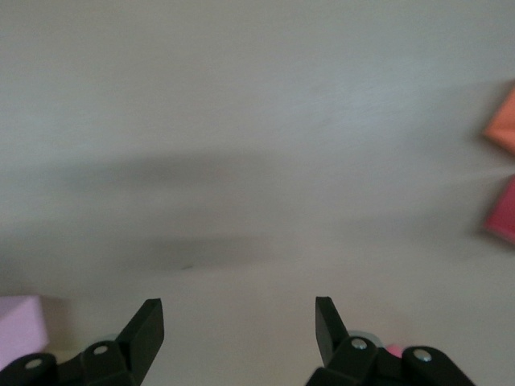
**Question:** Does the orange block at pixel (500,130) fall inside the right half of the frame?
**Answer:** yes

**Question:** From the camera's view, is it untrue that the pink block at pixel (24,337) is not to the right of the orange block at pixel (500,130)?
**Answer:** no

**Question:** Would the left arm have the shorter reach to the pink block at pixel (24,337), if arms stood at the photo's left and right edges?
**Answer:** yes

